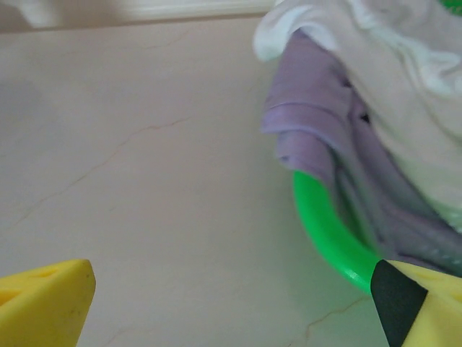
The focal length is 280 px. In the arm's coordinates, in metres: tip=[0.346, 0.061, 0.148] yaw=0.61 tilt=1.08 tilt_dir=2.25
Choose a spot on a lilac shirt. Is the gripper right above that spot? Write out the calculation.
Lilac shirt: at (310, 123)
Spot straight below the gripper: (256, 326)
Offset right in the picture ~ 0.042 m
Offset up in the picture ~ 0.097 m
Picture right, in the arm's axes = (cos(yaw), sin(yaw)) = (cos(0.61), sin(0.61)) = (0.820, 0.573)
Picture up, in the arm's axes = (-sin(yaw), cos(yaw)) = (-0.573, 0.820)
Move = offset right * picture right + offset up * picture up = 0.042 * (0.820, 0.573) + 0.097 * (-0.573, 0.820) = (-0.021, 0.104) m
Goal = tip + move = (0.346, 0.061) + (-0.021, 0.104) = (0.325, 0.165) m
Length of the move = sqrt((-0.021)**2 + 0.104**2) = 0.106 m
Lined up (within 0.02 m)? 0.106 >= 0.02, so no
